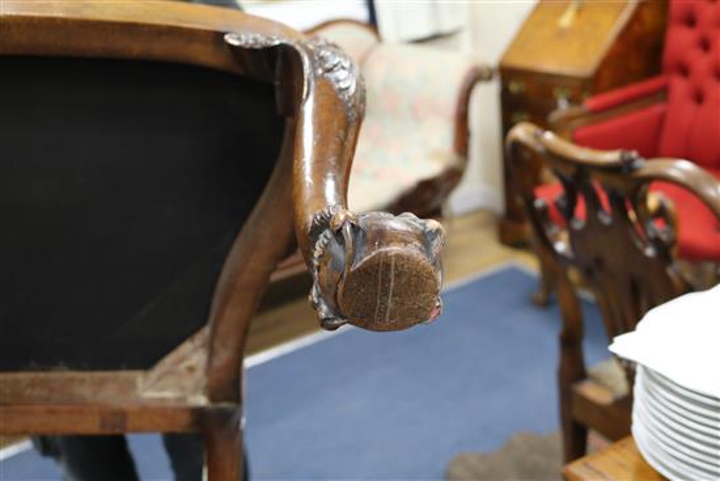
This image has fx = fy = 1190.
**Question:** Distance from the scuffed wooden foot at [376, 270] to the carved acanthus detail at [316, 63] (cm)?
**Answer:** about 18.5 centimetres

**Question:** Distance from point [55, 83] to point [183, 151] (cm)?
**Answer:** about 10.7 centimetres

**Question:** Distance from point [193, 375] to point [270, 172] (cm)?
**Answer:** about 17.7 centimetres

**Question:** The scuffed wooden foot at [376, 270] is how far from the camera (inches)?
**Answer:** about 28.5 inches

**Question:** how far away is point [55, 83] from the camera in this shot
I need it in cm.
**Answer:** about 87.0 centimetres

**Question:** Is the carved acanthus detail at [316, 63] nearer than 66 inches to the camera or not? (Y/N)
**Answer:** Y

